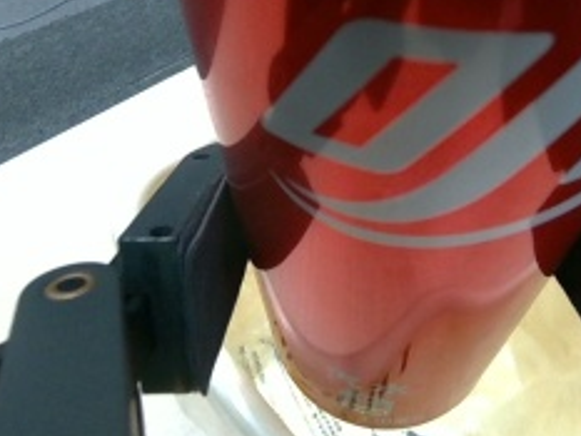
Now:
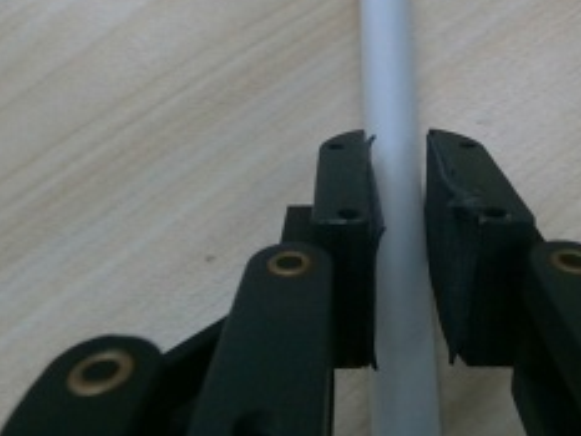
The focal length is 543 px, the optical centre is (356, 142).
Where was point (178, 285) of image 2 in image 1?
out of view
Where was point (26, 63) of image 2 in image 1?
out of view
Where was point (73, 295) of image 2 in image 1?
out of view
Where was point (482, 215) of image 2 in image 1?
on the gripper
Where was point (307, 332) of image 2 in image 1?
on the gripper
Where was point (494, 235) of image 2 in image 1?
on the gripper
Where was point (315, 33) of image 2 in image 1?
out of view
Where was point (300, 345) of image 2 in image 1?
on the gripper
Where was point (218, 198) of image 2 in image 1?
out of view
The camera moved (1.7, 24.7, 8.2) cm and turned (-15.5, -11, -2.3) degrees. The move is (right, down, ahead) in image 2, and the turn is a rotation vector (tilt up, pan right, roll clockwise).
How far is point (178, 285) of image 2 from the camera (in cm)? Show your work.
In image 1: out of view, so can't triangulate
Depth by eye ≈ 11.2 cm
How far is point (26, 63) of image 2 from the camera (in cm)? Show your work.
In image 1: out of view, so can't triangulate
Depth by eye ≈ 13.9 cm
